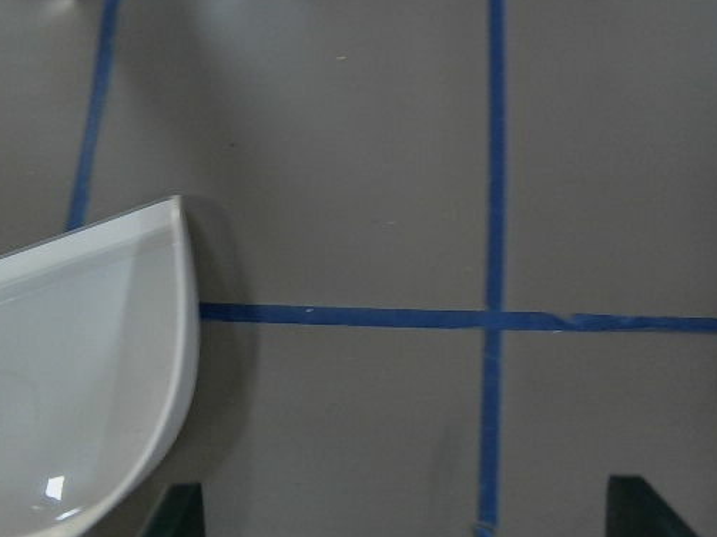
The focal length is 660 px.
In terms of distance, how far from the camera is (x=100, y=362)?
36.6 centimetres

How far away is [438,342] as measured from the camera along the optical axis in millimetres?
364

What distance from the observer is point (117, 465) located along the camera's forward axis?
0.355 meters

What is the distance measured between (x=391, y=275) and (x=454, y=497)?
0.400 feet

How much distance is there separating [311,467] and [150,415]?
3.63 inches

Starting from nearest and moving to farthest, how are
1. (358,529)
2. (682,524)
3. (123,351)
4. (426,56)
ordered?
(682,524)
(358,529)
(123,351)
(426,56)

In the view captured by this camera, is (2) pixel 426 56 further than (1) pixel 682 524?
Yes

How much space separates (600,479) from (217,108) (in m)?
0.299

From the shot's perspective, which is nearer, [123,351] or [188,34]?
[123,351]

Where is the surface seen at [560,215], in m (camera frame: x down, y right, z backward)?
(-0.030, 0.115, -0.377)

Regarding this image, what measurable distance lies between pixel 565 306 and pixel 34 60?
0.353 m

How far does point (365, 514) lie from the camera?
346 mm

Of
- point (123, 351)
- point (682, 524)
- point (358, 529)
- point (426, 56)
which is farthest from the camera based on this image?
point (426, 56)

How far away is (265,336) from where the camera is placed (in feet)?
1.208

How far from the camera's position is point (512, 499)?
0.345 m

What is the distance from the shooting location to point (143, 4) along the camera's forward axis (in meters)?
0.416

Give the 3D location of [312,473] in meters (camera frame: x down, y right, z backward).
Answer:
(0.108, -0.024, -0.351)

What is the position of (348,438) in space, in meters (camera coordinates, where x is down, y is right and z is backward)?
(0.090, -0.005, -0.354)

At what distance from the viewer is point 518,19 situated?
405 mm

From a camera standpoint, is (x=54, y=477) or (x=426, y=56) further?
(x=426, y=56)

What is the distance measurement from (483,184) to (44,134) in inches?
10.45

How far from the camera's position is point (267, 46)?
40.6cm

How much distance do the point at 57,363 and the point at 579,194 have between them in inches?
12.14
